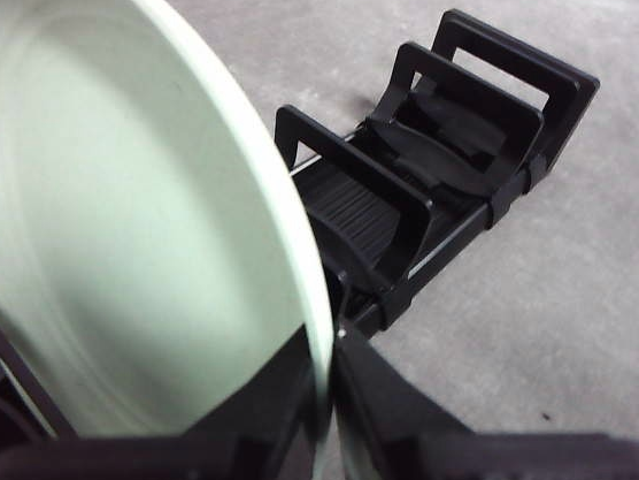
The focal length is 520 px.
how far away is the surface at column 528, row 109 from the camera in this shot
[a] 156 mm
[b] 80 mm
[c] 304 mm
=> [c] 304 mm
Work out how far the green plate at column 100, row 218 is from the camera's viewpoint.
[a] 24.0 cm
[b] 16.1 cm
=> [b] 16.1 cm
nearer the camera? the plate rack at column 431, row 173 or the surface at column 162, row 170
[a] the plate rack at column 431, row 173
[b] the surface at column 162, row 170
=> [b] the surface at column 162, row 170
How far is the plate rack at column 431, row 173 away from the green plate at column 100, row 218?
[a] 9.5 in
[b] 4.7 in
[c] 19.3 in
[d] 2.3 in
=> [a] 9.5 in
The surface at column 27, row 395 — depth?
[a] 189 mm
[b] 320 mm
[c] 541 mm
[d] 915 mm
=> [a] 189 mm
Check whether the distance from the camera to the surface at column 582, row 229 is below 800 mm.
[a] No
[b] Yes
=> [b] Yes
